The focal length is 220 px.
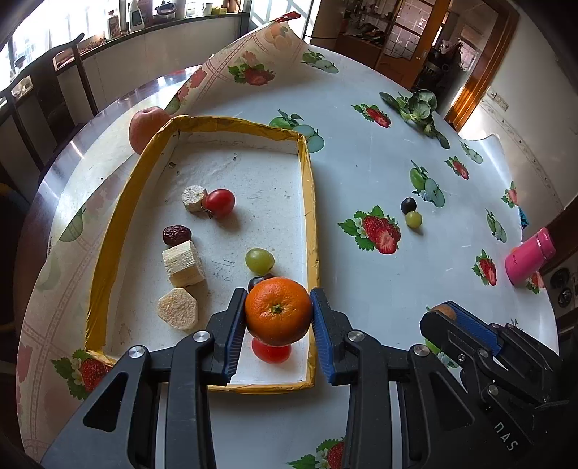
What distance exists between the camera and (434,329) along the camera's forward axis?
102 millimetres

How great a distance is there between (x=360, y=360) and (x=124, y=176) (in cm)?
32.6

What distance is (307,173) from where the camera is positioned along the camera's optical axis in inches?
9.77

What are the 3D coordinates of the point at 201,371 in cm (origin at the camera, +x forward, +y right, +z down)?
(6.3, -2.7, 4.7)

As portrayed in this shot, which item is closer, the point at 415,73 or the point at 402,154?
the point at 402,154

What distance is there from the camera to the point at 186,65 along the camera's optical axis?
40.23 inches

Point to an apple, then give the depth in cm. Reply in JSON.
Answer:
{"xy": [147, 123], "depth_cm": 23.0}

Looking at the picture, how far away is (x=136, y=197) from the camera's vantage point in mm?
197

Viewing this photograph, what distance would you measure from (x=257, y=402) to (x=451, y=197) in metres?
0.460

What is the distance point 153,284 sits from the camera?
186 mm

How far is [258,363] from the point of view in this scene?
16.9cm

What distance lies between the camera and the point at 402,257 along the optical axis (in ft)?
0.829

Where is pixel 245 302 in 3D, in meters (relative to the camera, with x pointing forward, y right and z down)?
(0.108, -0.016, 0.033)

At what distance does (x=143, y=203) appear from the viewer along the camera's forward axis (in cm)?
21.2

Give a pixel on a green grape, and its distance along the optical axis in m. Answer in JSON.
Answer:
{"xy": [259, 261], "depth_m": 0.197}

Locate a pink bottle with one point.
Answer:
(530, 256)

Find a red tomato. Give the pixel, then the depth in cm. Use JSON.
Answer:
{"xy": [219, 203], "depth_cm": 21.6}

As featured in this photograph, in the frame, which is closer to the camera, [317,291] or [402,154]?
[317,291]

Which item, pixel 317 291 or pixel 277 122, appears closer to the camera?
pixel 317 291

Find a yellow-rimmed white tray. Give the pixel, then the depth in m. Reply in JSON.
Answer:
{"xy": [310, 202], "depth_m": 0.225}

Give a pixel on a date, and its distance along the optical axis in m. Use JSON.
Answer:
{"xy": [176, 235], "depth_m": 0.198}

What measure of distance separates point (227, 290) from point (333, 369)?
0.484ft

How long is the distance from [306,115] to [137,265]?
335mm
